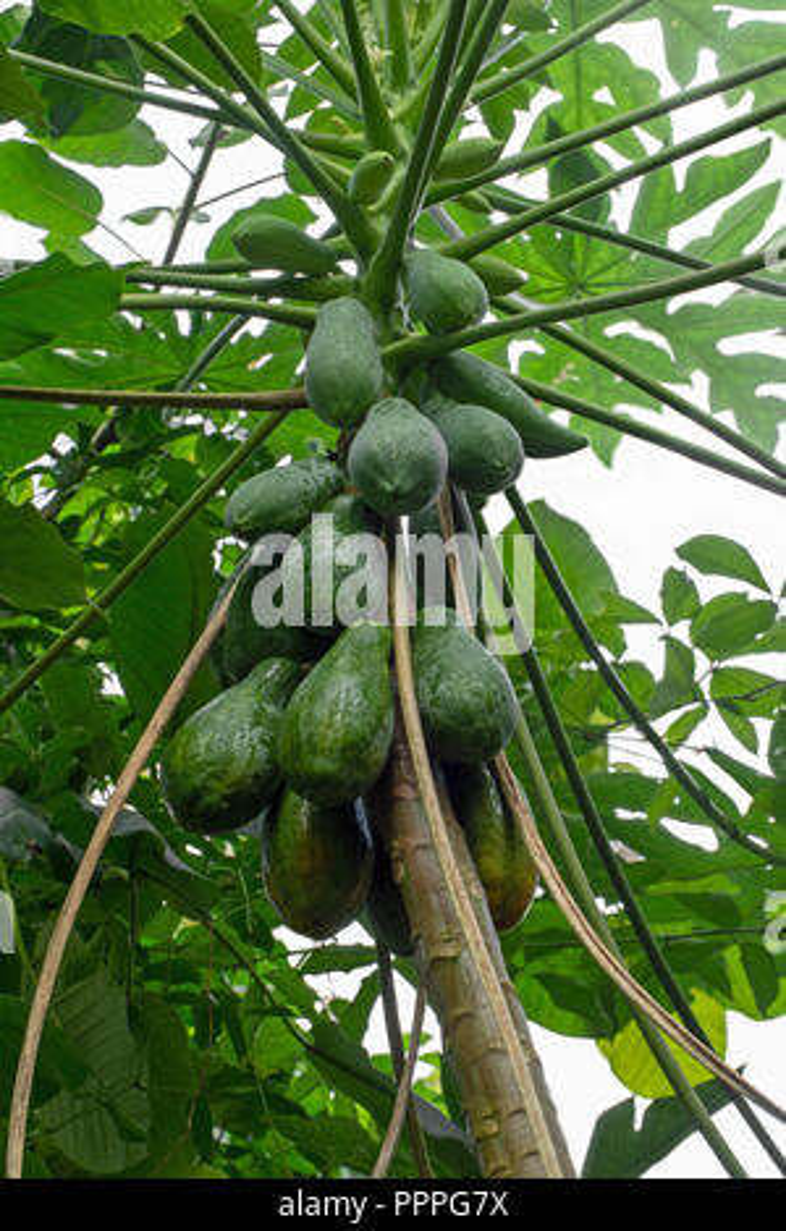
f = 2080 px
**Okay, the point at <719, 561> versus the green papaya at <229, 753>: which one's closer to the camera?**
The green papaya at <229, 753>

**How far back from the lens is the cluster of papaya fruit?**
About 2.01 m

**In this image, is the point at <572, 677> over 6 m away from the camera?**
Nope

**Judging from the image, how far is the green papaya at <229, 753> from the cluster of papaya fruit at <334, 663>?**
About 0.14 m

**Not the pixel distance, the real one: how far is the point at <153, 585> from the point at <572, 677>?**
About 0.78 m

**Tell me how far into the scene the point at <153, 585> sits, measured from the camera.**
About 2.50 m

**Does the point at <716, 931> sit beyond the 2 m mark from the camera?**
Yep

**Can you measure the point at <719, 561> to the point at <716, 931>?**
About 0.53 m

